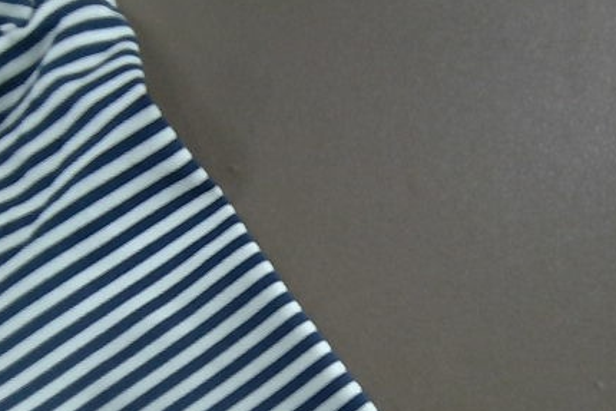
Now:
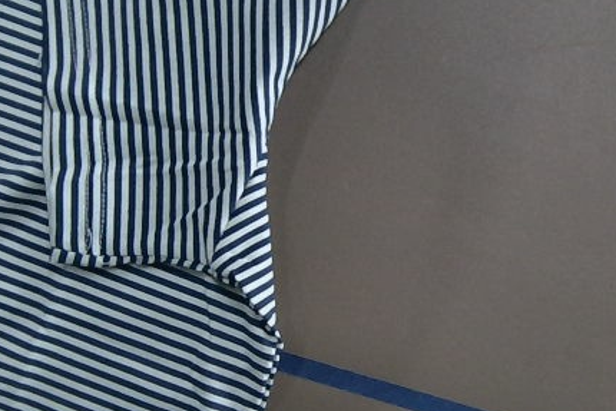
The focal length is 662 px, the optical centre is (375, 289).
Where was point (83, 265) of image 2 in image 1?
out of view
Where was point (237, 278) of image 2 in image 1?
out of view
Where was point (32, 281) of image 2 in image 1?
out of view
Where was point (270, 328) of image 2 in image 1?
out of view
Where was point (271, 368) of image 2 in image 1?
out of view
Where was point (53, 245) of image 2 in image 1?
out of view
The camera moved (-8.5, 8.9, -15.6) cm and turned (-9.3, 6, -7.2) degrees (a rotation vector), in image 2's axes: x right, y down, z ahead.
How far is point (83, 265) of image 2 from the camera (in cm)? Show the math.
In image 1: out of view, so can't triangulate
Depth by eye ≈ 30.3 cm
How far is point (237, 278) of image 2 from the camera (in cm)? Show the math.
In image 1: out of view, so can't triangulate
Depth by eye ≈ 29.8 cm
